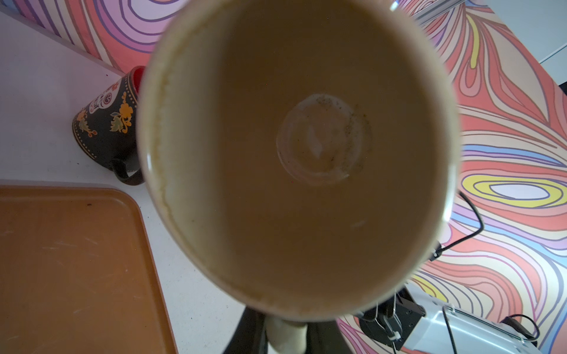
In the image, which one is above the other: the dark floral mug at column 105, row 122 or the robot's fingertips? The dark floral mug at column 105, row 122.
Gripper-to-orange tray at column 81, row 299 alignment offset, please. Left by 203 mm, then down by 106 mm.
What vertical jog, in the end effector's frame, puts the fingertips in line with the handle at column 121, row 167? Down by 24 mm.
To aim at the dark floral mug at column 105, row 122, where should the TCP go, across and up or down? Left by 219 mm, then up by 32 mm.
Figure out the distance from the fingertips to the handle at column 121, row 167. ~286 mm.
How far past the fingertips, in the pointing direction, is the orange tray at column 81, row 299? ~66 mm.
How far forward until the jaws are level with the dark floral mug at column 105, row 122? ~187 mm.
